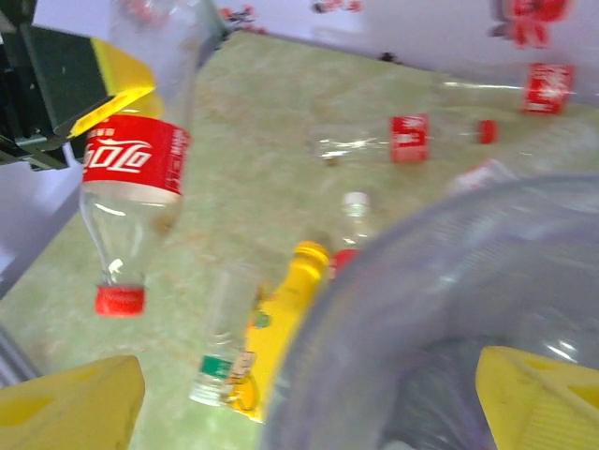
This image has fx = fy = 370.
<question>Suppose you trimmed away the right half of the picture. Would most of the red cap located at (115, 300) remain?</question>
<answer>yes</answer>
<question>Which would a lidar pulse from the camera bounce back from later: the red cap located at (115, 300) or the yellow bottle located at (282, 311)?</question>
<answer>the yellow bottle</answer>
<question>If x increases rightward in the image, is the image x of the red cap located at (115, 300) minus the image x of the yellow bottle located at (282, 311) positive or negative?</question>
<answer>negative</answer>
